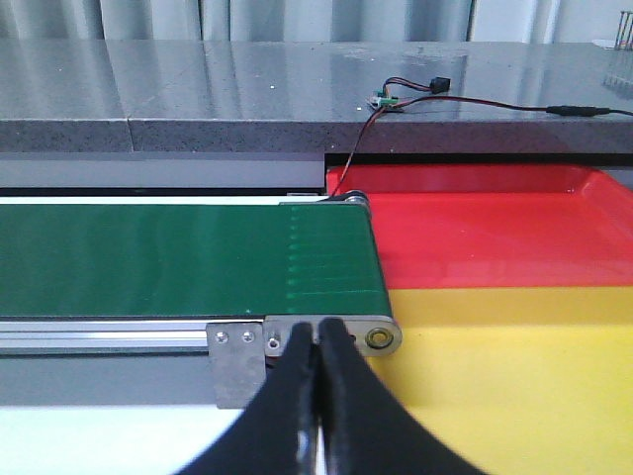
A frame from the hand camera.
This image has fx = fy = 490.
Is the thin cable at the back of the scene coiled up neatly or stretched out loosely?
Stretched out loosely
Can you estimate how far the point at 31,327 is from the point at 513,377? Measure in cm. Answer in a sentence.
That's roughly 31 cm.
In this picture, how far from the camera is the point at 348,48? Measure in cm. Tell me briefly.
About 98 cm.
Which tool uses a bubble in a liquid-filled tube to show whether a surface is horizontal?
A spirit level uses a bubble to show whether a surface is horizontal.
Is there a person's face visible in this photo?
No, there is no face in the photo.
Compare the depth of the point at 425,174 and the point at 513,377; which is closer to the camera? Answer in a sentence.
I'd say the point at 513,377.
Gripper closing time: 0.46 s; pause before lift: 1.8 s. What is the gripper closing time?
The gripper closing time is 0.46 s.
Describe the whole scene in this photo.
A dark gripper points into the view from the bottom, in front of a flat green panel with a silver metal edge. Bright red and yellow areas fill the right side, and a speckled grey surface with a thin cable on it runs across the back.
